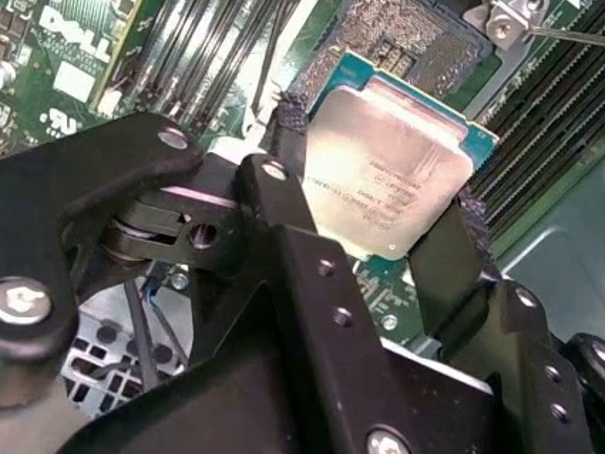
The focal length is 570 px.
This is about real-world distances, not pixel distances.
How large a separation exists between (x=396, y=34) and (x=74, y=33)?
11.5cm

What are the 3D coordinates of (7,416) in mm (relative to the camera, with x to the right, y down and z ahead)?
(-31, 20, 62)

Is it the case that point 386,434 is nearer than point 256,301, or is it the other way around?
point 386,434

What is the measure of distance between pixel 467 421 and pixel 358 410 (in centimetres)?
2.6

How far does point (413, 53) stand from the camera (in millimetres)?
193

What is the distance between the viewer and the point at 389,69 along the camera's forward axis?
7.79 inches

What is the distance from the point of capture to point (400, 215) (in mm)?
150

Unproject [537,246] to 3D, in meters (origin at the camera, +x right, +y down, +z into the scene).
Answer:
(0.096, 0.008, 0.228)

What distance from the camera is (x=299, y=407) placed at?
0.069 metres

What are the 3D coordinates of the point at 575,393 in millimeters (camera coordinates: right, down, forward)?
(45, 27, 91)

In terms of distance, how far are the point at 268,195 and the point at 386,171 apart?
5.0 centimetres

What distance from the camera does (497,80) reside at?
0.197 metres

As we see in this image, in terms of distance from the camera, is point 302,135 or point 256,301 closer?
point 256,301

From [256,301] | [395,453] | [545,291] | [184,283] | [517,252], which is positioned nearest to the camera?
[395,453]

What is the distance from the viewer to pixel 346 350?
0.072 meters

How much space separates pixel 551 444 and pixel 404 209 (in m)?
0.081

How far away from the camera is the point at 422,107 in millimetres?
139

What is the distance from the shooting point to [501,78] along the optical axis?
197 millimetres

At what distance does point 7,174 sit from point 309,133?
7.6cm

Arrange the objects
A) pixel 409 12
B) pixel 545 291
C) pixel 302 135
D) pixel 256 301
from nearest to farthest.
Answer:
pixel 256 301 < pixel 302 135 < pixel 409 12 < pixel 545 291

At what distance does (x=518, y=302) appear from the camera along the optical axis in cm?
11.6

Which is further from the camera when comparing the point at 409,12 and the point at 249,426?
the point at 409,12

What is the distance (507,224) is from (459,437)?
0.167 m
